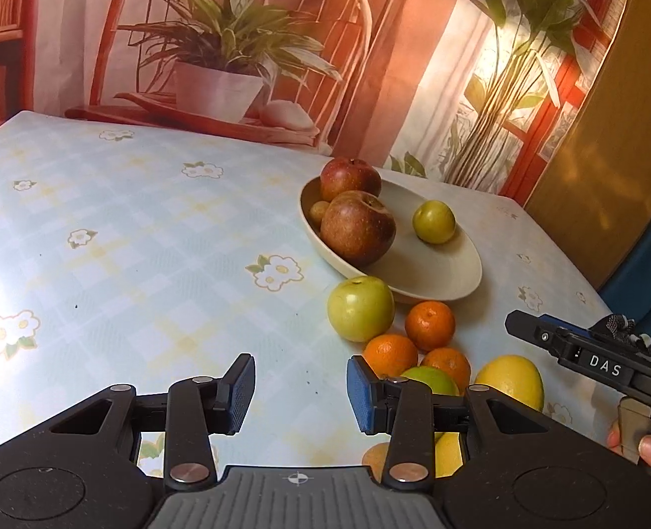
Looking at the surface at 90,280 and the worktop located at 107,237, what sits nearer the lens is the surface at 90,280.
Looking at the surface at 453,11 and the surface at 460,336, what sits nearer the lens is the surface at 460,336.
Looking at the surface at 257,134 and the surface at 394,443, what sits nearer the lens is the surface at 394,443.
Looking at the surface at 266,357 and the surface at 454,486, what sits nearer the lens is the surface at 454,486.
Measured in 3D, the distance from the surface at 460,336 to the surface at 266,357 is 7.0 inches.
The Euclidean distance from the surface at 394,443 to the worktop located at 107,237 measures 10.9 inches.
